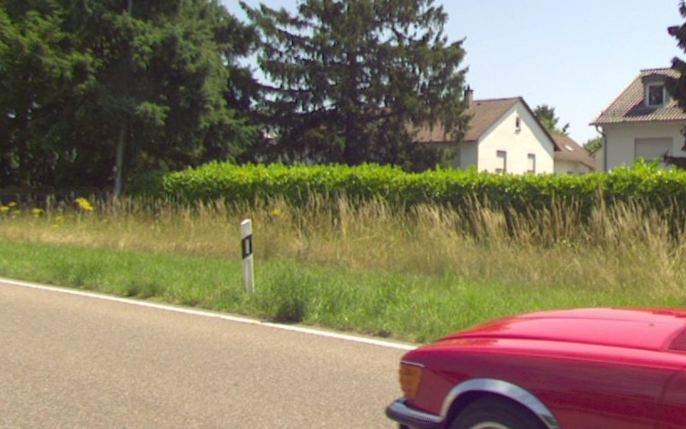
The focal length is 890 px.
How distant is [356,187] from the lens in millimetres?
24945

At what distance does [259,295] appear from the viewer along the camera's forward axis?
11.7 meters

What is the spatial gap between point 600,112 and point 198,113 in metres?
26.7

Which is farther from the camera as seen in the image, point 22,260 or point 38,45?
point 38,45

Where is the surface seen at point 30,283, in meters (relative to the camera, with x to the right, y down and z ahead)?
(-4.56, 0.97, 13.88)

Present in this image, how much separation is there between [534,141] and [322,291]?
54485 millimetres

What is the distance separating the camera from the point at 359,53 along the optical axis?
160 feet

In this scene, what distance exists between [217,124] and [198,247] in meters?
16.6

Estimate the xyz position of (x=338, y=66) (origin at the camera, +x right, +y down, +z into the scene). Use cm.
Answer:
(-21, -780, 4842)

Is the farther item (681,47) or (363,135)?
(363,135)

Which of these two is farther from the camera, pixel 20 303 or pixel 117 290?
pixel 117 290

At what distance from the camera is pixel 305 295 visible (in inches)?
389

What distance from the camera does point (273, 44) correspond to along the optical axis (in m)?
51.6

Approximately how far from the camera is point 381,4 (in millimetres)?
49579

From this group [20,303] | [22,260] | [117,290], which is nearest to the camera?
[20,303]

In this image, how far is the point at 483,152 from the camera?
58890 mm

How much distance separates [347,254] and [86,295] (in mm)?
4592

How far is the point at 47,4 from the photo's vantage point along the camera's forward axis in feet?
111

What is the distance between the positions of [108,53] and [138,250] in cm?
1769

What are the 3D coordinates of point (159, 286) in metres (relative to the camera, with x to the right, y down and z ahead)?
(-2.41, 0.92, 12.33)

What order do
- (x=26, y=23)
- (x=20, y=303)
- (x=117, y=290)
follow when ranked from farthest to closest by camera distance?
(x=26, y=23) → (x=117, y=290) → (x=20, y=303)

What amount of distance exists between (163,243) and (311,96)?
3160 cm

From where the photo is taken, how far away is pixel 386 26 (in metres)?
48.3
